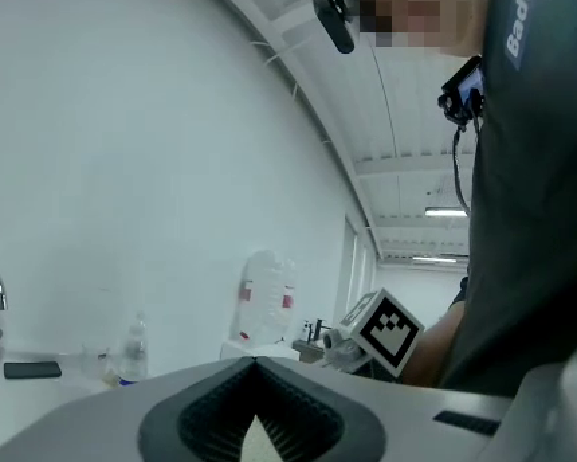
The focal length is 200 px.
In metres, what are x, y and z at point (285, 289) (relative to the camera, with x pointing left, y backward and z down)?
(0.012, -0.977, 0.289)

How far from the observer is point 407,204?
3678 mm

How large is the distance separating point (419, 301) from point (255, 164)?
4.781 meters

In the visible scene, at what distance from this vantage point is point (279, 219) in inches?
55.07

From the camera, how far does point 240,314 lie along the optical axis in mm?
955

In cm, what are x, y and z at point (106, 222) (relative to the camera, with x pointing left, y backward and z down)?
(55.9, -48.3, -4.7)

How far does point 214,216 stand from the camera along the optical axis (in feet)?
2.925

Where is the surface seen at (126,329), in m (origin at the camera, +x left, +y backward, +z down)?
(0.530, -0.487, 0.318)

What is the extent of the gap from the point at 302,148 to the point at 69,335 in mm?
1978

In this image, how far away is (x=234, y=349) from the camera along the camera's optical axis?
82.0 centimetres

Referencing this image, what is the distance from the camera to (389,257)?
482.3 cm

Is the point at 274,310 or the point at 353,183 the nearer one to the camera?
the point at 274,310

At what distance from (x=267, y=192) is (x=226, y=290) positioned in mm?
677

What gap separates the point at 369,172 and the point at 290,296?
2469mm

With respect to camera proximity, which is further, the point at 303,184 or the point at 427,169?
the point at 427,169

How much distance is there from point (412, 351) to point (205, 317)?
0.832m

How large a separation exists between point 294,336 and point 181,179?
1.394m

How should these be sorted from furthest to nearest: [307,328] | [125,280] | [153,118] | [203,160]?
1. [307,328]
2. [203,160]
3. [153,118]
4. [125,280]

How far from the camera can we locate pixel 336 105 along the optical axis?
2132 millimetres

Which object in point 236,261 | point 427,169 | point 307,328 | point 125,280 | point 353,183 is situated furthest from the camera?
point 353,183

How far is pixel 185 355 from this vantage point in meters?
0.669

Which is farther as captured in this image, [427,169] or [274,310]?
[427,169]

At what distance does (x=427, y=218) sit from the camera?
3.883m
